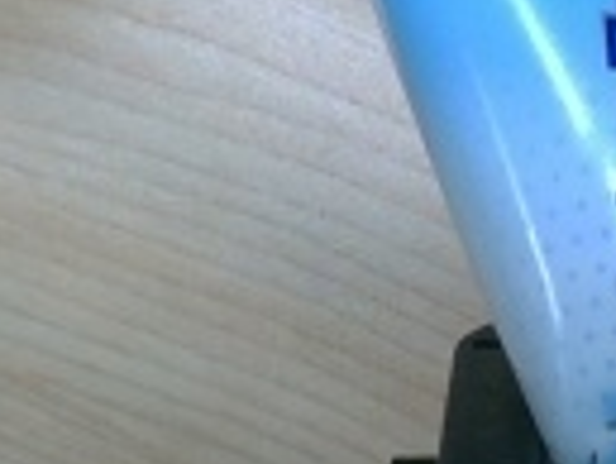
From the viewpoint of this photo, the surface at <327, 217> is 20.6 centimetres away.
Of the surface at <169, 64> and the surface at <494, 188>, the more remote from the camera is the surface at <169, 64>.
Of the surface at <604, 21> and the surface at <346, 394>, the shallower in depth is the surface at <604, 21>.
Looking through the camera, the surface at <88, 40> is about 21.9 centimetres away.
